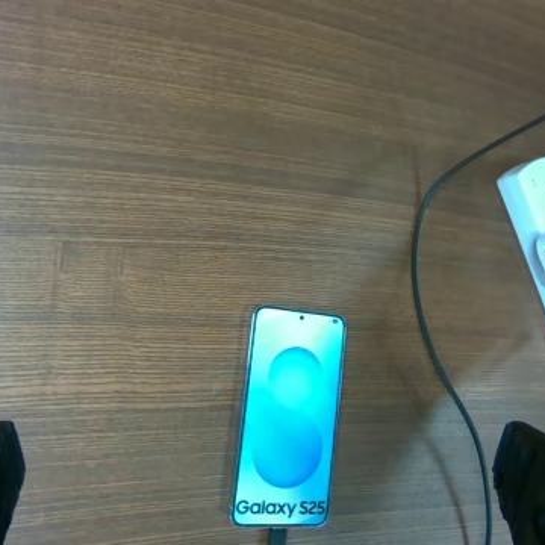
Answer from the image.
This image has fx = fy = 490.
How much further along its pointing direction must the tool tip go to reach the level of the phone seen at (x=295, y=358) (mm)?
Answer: about 210 millimetres
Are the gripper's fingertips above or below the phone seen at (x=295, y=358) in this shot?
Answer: below
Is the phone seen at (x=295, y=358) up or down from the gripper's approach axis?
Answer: down
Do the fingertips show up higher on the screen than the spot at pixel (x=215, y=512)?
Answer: yes
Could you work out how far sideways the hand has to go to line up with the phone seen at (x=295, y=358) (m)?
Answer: 0.022 metres right
